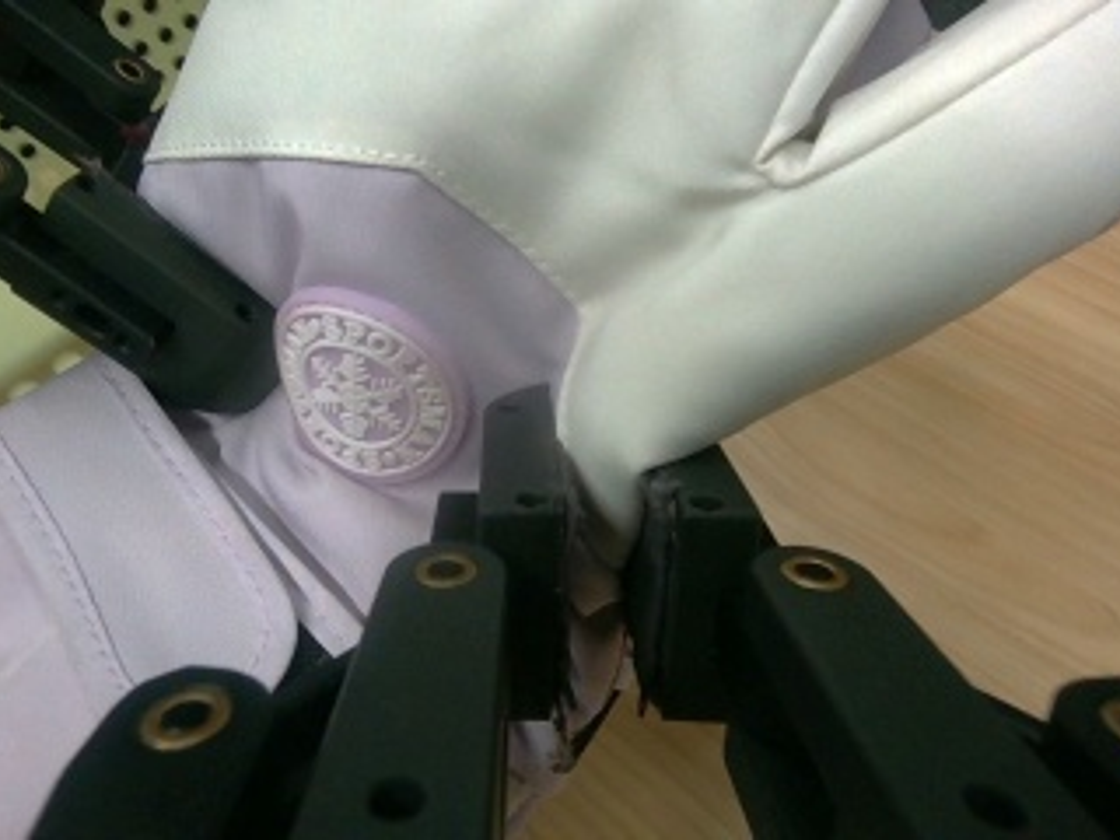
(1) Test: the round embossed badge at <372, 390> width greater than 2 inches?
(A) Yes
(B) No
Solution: (B)
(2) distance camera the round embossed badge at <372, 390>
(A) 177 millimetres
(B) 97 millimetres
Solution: (B)
